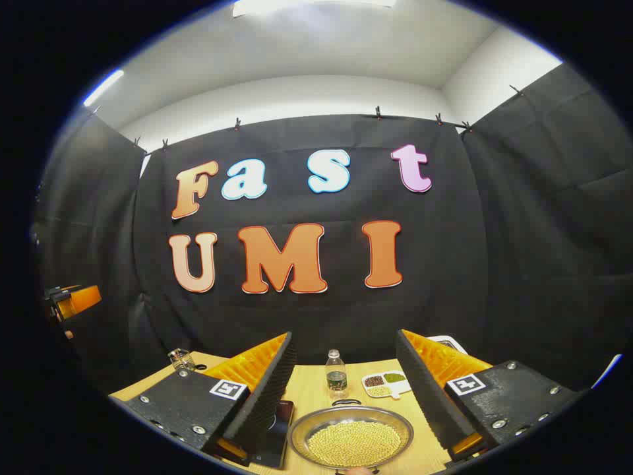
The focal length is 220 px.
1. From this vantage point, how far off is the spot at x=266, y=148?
Approx. 35.8 inches.
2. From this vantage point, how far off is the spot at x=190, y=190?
Approx. 34.1 inches.
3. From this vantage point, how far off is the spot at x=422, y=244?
Approx. 31.1 inches.
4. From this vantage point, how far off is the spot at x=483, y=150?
Approx. 30.5 inches.
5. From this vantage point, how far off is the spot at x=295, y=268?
Approx. 30.9 inches.
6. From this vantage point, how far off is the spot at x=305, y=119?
Approx. 37.4 inches.
